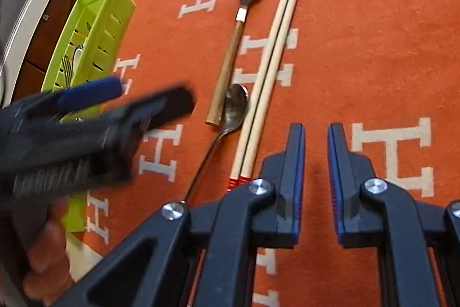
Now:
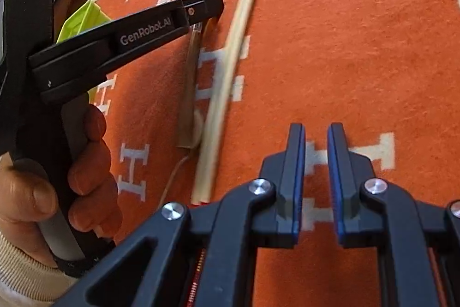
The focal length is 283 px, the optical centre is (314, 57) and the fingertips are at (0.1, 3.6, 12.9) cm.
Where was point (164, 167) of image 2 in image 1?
[201, 146]
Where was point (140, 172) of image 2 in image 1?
[169, 152]
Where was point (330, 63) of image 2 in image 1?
[376, 58]
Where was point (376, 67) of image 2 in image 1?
[415, 64]
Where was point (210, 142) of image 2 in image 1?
[253, 123]
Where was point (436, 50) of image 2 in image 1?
out of view
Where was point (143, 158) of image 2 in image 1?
[173, 138]
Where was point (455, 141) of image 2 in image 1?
out of view
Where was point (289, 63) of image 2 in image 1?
[338, 55]
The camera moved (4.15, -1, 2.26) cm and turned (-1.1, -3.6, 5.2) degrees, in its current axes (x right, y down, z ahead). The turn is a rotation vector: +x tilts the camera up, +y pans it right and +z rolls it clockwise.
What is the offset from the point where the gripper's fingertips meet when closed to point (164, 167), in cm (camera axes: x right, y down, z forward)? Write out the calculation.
In image 1: (201, 146)
Lens distortion: too large to triangulate
Estimated depth ≈ 16.7 cm
Right of the camera ≈ -10.5 cm
Down from the camera ≈ 7.6 cm
From the fingertips = (right, down, depth) - fingertips = (-10.5, 7.6, 16.7) - (0.1, 3.6, 12.9) = (-10.6, 4.0, 3.8) cm
If I closed now, would that point be between the fingertips? no
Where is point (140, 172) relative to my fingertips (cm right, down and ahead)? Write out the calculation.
In image 1: (169, 152)
Lens distortion: too large to triangulate
Estimated depth ≈ 17.5 cm
Right of the camera ≈ -13.5 cm
Down from the camera ≈ 8.8 cm
From the fingertips = (right, down, depth) - fingertips = (-13.5, 8.8, 17.5) - (0.1, 3.6, 12.9) = (-13.6, 5.2, 4.6) cm
If I closed now, would that point be between the fingertips? no
